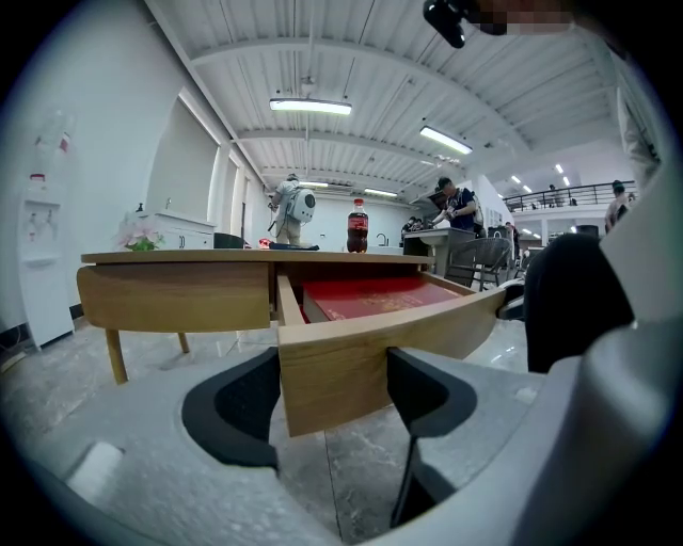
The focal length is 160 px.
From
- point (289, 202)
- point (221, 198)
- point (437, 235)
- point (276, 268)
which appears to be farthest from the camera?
point (221, 198)

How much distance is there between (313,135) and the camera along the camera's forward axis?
2.669 meters

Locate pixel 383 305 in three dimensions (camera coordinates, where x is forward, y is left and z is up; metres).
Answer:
(0.202, -0.058, -0.046)

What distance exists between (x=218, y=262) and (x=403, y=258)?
1.069 ft

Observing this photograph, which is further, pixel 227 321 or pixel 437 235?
pixel 437 235

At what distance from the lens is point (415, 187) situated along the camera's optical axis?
5017 mm

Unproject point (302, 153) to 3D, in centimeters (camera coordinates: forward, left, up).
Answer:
(350.8, 91.5, 297.9)

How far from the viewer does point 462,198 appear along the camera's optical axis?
162.0 centimetres

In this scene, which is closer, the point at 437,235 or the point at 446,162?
the point at 437,235

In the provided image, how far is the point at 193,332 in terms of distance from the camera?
205 millimetres

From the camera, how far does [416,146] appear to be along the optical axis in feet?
9.558

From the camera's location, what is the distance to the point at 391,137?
274.1cm

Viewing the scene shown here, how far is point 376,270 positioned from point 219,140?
3873mm

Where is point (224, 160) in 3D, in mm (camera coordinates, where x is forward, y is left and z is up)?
(2447, 2277, 2200)

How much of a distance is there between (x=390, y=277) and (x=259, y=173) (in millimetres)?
5270

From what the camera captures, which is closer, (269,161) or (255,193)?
(269,161)

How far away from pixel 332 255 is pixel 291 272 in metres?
0.080

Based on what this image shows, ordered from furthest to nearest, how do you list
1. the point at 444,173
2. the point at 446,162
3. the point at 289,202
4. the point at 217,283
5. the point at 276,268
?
the point at 444,173, the point at 446,162, the point at 289,202, the point at 276,268, the point at 217,283

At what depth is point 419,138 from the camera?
8.572ft

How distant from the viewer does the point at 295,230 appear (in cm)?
207.3

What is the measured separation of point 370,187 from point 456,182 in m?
2.714

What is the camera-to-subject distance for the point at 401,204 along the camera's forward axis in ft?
19.474

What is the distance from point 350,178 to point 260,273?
526.4 centimetres
